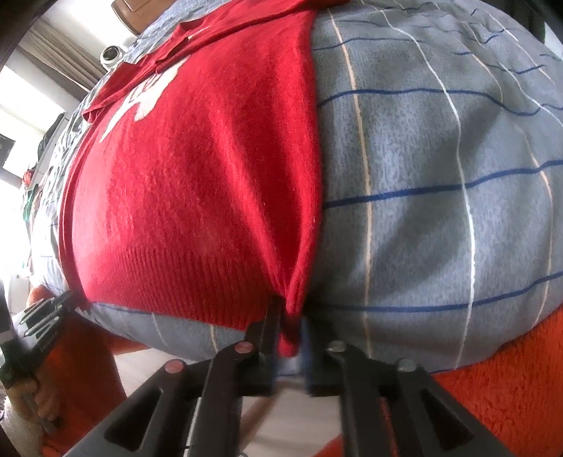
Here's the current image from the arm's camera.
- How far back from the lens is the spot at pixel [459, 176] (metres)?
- 0.08 m
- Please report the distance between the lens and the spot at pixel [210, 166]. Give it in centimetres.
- 13 cm
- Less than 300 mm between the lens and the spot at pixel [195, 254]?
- Yes
